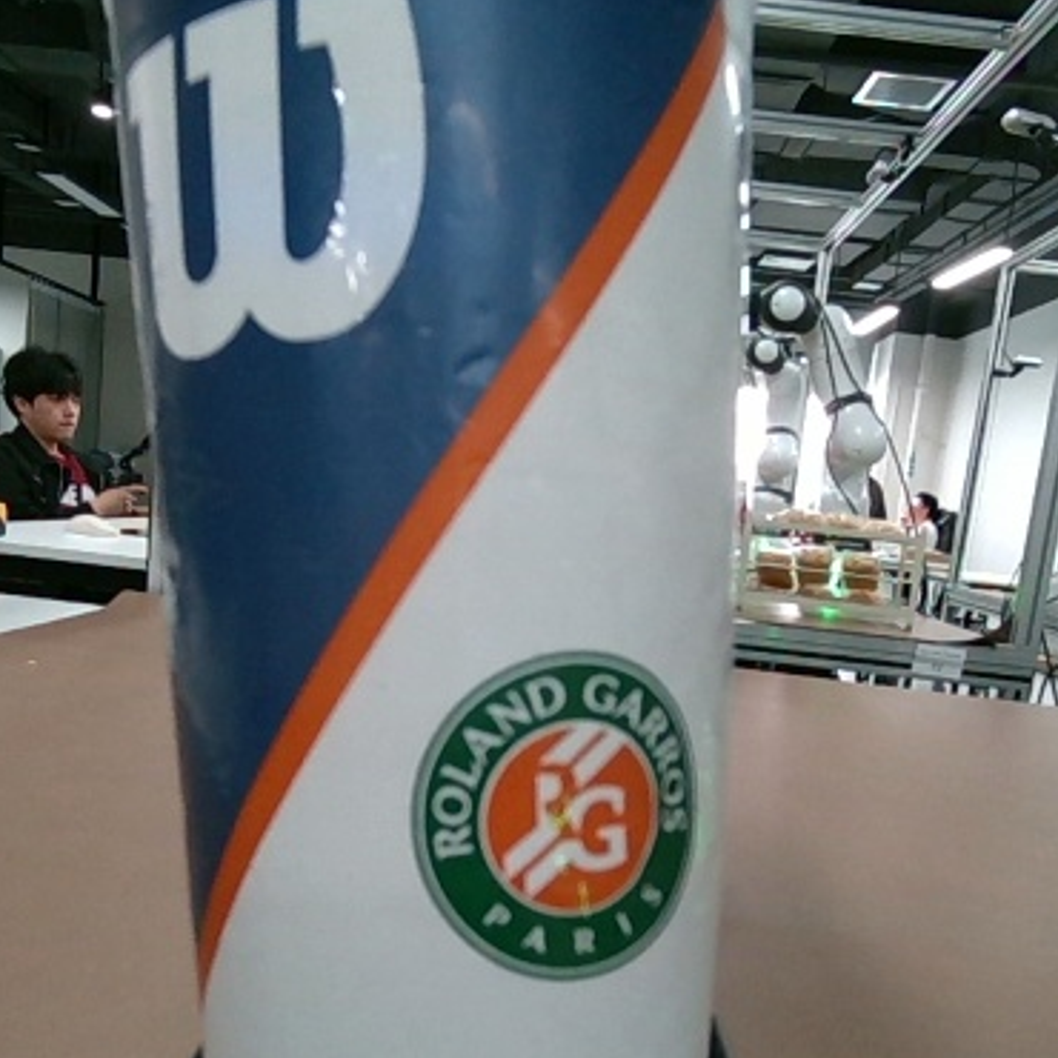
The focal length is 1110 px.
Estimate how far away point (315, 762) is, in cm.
10.5
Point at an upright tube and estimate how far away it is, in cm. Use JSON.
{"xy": [447, 647], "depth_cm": 10.2}
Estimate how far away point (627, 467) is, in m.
0.104
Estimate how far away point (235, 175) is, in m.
0.097
